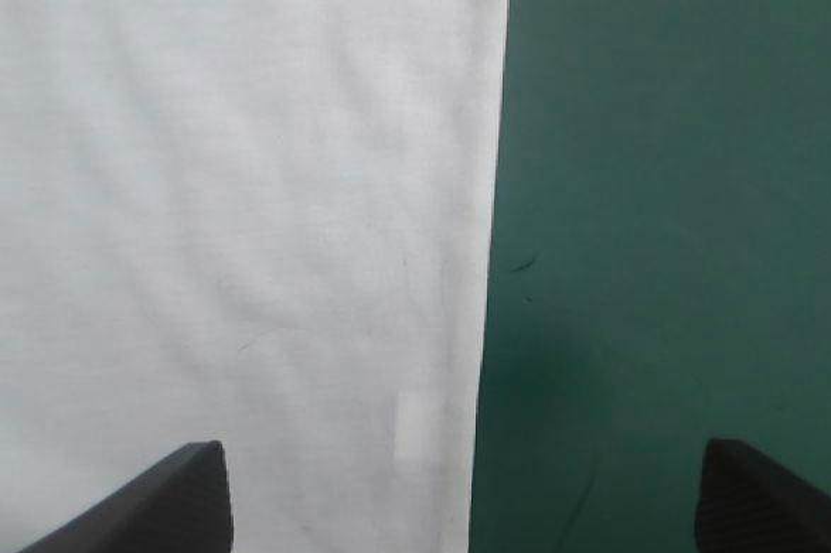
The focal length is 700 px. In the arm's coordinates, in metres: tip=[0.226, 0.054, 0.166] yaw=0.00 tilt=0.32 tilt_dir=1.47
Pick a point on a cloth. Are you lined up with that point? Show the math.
Cloth: pixel (247, 184)
Going straight down, the gripper lands at: (445, 402)
Gap right in the image ≈ -0.058 m
Gap up in the image ≈ 0.063 m
Image right, in the arm's axes = (cos(yaw), sin(yaw)) = (cos(0.00), sin(0.00)) = (1.000, 0.000)
Image up, in the arm's axes = (-sin(yaw), cos(yaw)) = (0.000, 1.000)
Move = gap right × image right + gap up × image up = -0.058 × (1.000, 0.000) + 0.063 × (0.000, 1.000) = (-0.058, 0.063) m
Target = tip + move = (0.226, 0.054) + (-0.058, 0.063) = (0.168, 0.117) m
Distance to move = √((-0.058)² + 0.063²) = 0.086 m
Lined up (within 0.02 m)? 0.086 ≥ 0.02, so no
